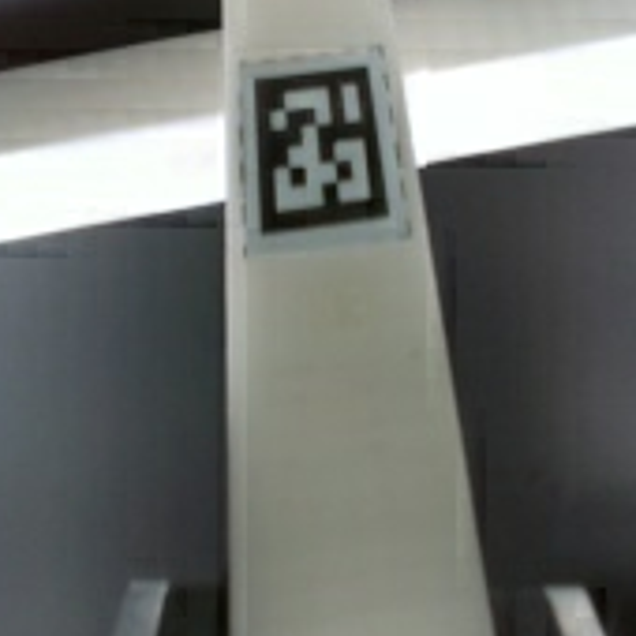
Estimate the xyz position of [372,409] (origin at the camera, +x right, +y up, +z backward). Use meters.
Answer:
(0.008, -0.007, -0.082)

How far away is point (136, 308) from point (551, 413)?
0.212 meters

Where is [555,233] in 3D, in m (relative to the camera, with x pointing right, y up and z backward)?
(0.105, 0.021, -0.262)

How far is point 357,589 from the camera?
0.075m

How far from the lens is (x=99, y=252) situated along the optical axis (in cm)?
25.2

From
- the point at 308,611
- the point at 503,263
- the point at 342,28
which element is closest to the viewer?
the point at 308,611

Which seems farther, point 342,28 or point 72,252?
point 72,252

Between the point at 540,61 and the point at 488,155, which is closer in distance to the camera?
the point at 540,61

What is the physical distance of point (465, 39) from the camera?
196 millimetres

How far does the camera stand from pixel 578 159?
0.247m

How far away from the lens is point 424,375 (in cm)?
8.4

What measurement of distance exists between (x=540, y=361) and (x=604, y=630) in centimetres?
18.1

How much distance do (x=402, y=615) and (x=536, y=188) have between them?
0.202 meters

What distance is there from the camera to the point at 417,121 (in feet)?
0.642

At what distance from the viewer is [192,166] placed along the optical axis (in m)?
0.196

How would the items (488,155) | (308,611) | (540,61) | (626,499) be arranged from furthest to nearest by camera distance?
(626,499) → (488,155) → (540,61) → (308,611)

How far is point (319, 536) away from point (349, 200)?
31 mm

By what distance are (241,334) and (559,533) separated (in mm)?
323

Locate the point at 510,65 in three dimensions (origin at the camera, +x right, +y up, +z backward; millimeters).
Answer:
(62, 45, -190)

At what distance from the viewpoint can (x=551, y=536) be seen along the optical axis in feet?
1.179

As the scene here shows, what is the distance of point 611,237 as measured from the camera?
265mm

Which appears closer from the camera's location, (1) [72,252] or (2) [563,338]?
(1) [72,252]

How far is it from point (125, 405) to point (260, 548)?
0.233m
